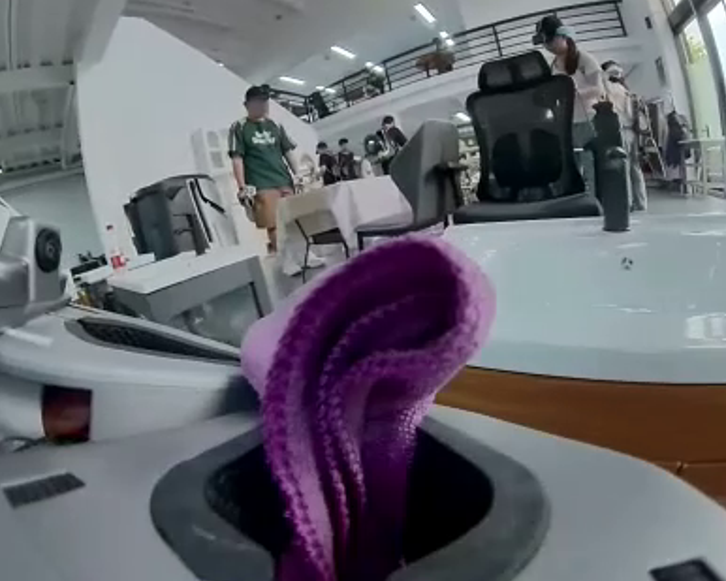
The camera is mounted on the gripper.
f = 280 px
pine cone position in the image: Not in this picture.
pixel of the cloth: column 356, row 397
